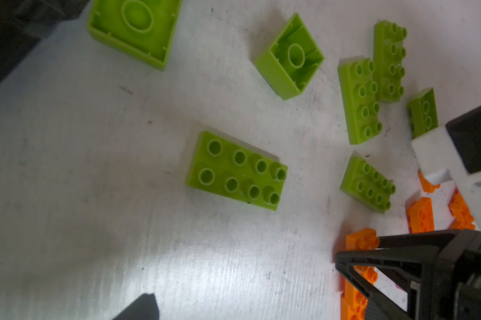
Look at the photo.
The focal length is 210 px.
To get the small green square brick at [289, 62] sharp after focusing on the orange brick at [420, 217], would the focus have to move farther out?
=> no
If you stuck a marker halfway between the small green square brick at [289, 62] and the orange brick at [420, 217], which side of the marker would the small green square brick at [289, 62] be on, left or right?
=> left
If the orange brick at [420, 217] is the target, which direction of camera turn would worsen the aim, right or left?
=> left
